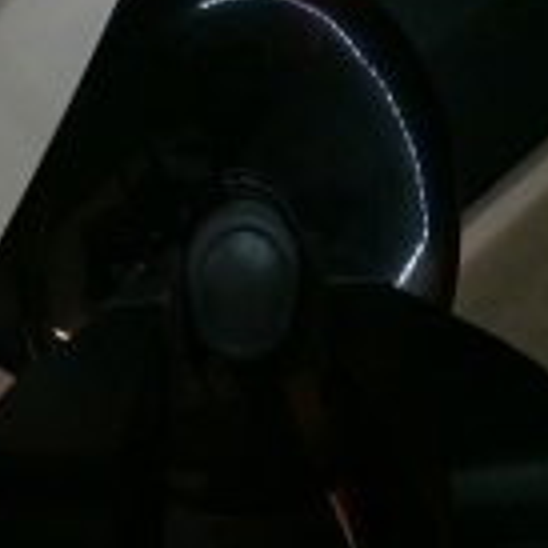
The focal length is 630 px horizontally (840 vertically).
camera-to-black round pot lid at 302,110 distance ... 0.158 metres
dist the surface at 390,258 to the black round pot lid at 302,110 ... 0.036 metres
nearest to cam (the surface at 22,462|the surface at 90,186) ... The surface at 22,462
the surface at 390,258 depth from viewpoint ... 0.165 metres
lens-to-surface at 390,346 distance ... 0.097 metres
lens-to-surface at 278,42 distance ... 0.156 metres
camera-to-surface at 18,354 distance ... 0.195 metres
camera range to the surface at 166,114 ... 0.155 metres
